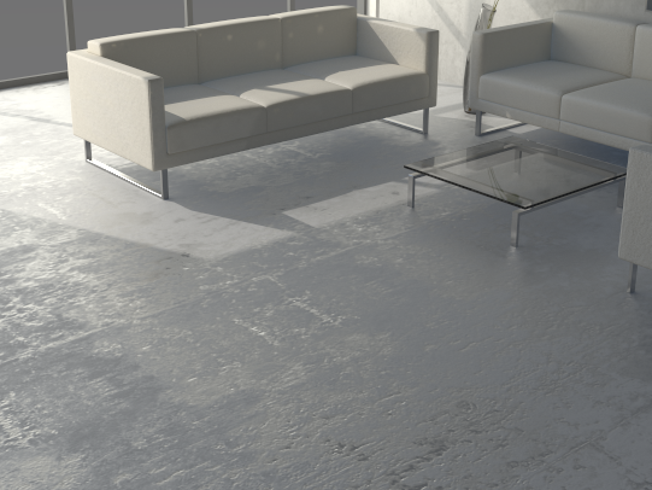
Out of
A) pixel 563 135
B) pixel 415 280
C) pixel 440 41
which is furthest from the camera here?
pixel 440 41

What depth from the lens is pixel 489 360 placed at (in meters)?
3.62

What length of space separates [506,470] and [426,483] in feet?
0.79

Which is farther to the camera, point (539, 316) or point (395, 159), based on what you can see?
point (395, 159)

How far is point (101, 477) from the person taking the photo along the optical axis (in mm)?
2991

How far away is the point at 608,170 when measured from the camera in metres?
4.90

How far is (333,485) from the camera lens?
295cm

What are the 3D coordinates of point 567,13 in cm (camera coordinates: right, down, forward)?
(139, -133, 610)

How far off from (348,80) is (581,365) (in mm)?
2609

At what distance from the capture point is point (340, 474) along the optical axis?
9.85ft

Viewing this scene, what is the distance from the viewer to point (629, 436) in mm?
3185

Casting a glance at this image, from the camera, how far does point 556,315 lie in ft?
12.9

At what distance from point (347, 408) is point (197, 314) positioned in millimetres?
853

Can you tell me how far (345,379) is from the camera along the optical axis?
3495 millimetres

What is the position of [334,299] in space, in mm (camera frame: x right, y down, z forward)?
(32, 206, 4054)

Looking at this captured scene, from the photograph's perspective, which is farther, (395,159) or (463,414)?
(395,159)

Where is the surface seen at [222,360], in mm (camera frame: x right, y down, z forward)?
(-348, 386, 3615)

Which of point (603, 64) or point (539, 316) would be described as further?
point (603, 64)

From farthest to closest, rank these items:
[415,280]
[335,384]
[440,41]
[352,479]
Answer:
[440,41]
[415,280]
[335,384]
[352,479]

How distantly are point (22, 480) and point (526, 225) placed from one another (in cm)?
261

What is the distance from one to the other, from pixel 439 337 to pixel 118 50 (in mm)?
2491

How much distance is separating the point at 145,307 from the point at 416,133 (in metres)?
2.59

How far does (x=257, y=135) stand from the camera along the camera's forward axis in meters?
5.32
